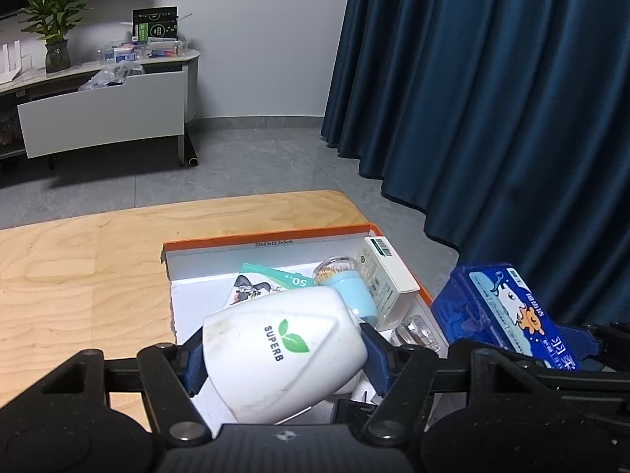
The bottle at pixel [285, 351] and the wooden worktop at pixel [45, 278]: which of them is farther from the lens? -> The wooden worktop sits farther back.
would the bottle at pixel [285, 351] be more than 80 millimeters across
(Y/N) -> N
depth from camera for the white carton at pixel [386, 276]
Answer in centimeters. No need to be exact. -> Maybe 29 centimeters.
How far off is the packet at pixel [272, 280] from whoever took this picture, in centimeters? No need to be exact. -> Around 30 centimeters.
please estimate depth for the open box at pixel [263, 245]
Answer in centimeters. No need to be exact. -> Roughly 34 centimeters.
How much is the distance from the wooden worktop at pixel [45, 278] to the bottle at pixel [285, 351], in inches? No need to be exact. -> Straight line: 13 inches.
